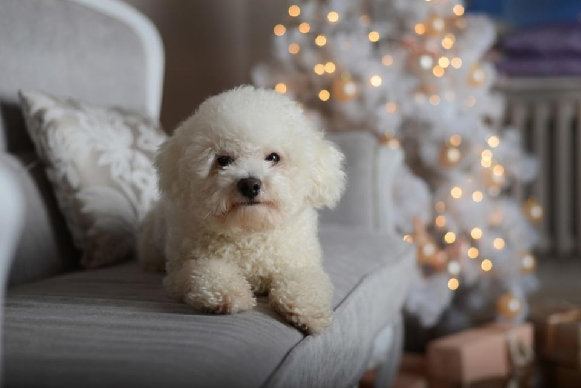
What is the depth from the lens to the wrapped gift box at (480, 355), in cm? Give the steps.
Edges: (425, 357), (533, 355)
Physical size parallel to the image plane ≈ 37.0 cm
Size in pixels = √((533 - 425)² + (357 - 355)²) = 108 px
Focal length ≈ 610 px
Distance = focal length × physical size / size in pixels = 610 × 37.0 / 108 = 209.0 cm
